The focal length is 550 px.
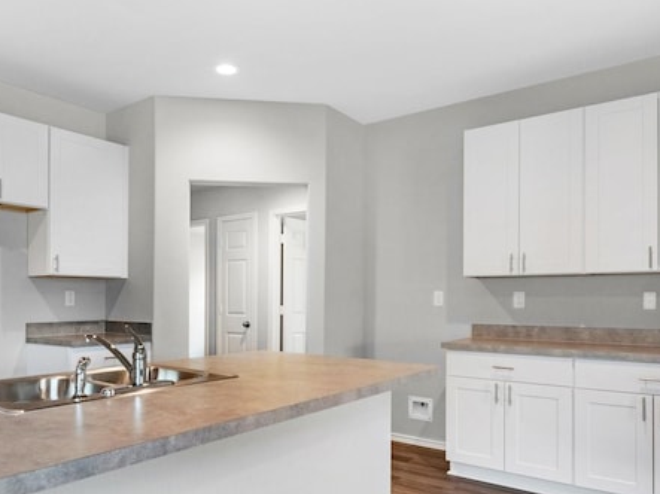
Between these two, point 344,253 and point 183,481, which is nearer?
point 183,481

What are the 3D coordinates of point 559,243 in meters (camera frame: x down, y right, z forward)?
(-0.01, 1.41, 3.60)

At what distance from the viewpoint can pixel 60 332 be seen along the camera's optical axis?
3.89 meters

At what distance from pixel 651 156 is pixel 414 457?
8.00 ft

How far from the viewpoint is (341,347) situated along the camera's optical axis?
14.2 ft

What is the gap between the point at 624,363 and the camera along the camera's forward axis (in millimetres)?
3098

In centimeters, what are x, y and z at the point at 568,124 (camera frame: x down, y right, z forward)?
(-74, 144, 361)

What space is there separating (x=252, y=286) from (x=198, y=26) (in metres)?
3.16

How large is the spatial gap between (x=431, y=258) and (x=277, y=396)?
303cm

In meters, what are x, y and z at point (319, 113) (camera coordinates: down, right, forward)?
(-1.00, -0.09, 4.26)

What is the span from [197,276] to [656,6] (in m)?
4.96

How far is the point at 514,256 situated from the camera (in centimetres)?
374

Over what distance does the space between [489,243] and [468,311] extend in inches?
23.8

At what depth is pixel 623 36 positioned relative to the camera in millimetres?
3345

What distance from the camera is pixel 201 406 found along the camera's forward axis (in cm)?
137

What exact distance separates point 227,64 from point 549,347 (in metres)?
2.62

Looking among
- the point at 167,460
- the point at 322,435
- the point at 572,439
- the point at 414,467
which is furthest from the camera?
the point at 414,467

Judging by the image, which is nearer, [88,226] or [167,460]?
[167,460]

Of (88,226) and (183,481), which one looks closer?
(183,481)

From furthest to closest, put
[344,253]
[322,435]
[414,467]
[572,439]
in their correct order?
[344,253], [414,467], [572,439], [322,435]

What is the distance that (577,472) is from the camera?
3.15 metres

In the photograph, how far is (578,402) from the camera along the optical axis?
3.18 m

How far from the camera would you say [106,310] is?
13.9ft
